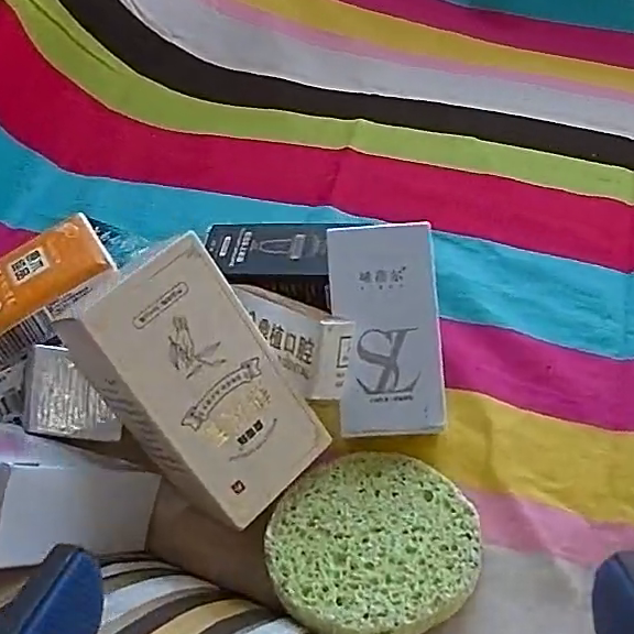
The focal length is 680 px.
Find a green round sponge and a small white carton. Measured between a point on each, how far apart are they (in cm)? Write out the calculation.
Green round sponge: pixel (372, 540), depth ≈ 24.0 cm
Small white carton: pixel (6, 491), depth ≈ 18.3 cm
Difference across the image ≈ 11.5 cm
Depth difference = 24.0 - 18.3 = 5.7 cm
Total distance = sqrt(difference across the image^2 + depth difference^2) = sqrt(11.5^2 + 5.7^2) = 12.8 cm
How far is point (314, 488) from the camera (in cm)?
25.8
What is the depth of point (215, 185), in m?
0.425
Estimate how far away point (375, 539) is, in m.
0.240
